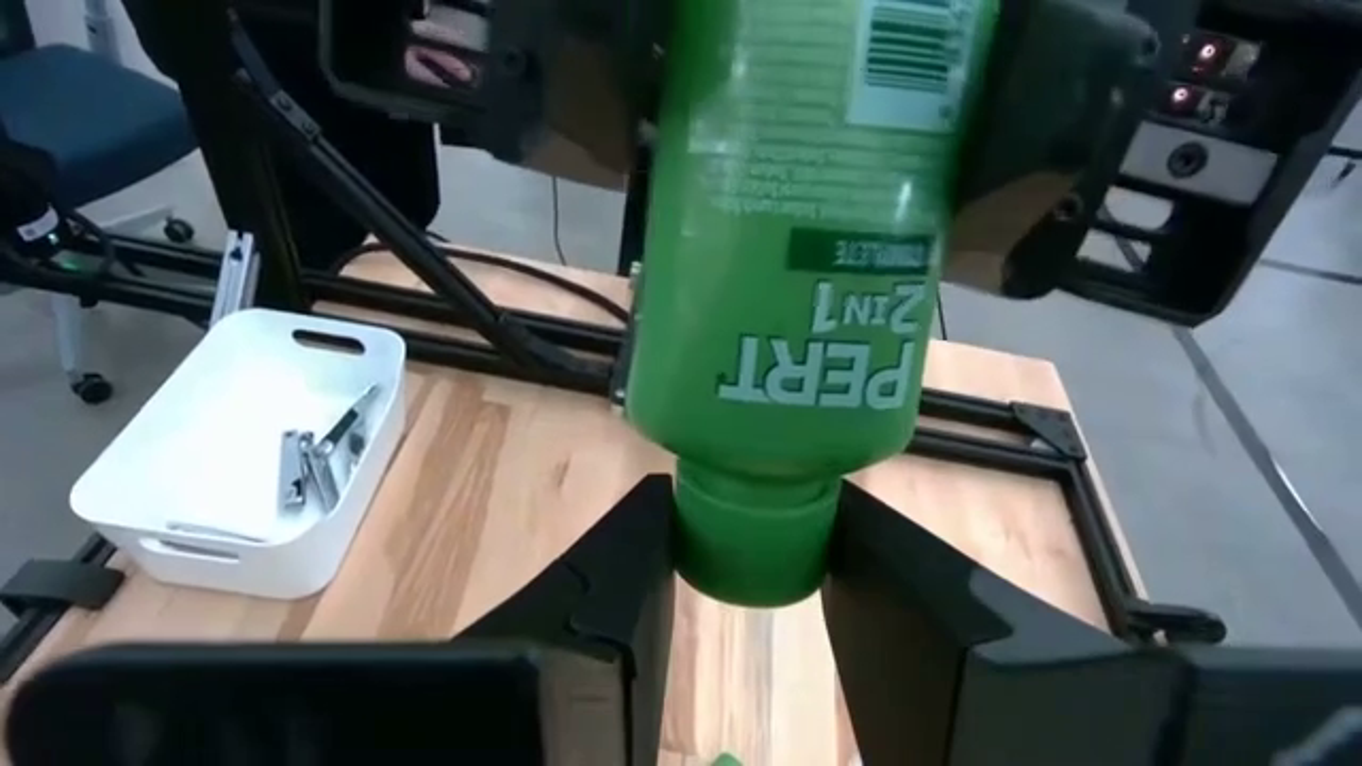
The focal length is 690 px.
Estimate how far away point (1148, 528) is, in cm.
182.4
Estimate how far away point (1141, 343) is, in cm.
245.9
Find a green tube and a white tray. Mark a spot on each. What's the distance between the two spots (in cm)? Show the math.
Green tube: pixel (811, 124), depth ~ 6.9 cm
White tray: pixel (186, 469), depth ~ 47.4 cm
Difference in the image plane ~ 36.6 cm
Depth difference = 47.4 - 6.9 = 40.5 cm
Distance = sqrt(difference in the image plane**2 + depth difference**2) = sqrt(36.6**2 + 40.5**2) = 54.6 cm
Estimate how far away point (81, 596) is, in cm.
43.1
